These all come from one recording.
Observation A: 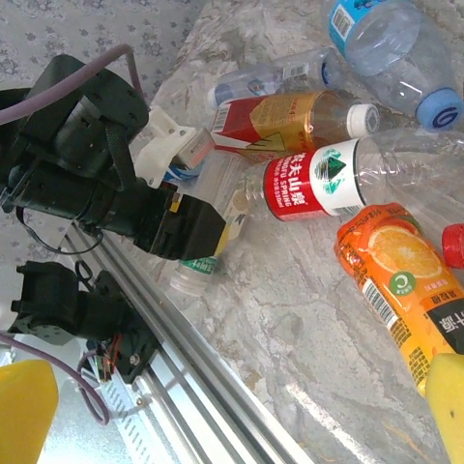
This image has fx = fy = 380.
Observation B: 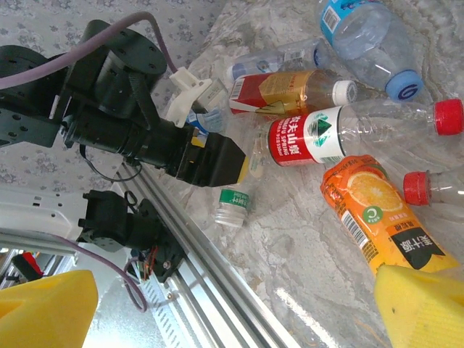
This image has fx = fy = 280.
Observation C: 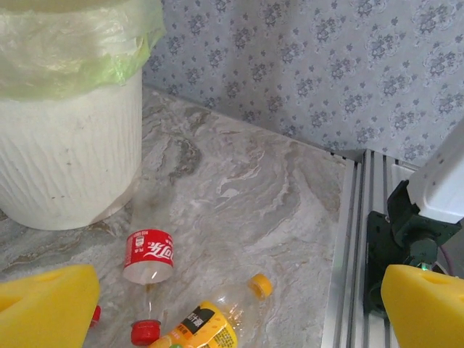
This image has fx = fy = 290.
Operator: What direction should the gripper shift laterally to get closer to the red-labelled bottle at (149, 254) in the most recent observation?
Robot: left
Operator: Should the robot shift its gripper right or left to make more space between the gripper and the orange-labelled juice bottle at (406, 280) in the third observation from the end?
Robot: left
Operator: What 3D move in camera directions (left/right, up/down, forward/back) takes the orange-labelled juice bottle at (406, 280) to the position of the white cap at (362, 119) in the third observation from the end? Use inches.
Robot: left 0.0, up 5.0 and forward 3.2
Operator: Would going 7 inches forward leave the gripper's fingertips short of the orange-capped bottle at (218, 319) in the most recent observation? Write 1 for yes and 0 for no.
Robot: 0
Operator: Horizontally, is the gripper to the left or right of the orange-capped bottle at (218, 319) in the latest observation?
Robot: right
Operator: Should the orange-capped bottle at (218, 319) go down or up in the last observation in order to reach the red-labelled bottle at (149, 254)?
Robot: up
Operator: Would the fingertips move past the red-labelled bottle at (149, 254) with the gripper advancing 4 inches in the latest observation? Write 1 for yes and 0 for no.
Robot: 0
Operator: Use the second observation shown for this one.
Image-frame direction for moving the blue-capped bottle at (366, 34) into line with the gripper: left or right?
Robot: left
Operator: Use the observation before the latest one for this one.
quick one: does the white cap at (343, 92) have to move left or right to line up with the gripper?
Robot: left
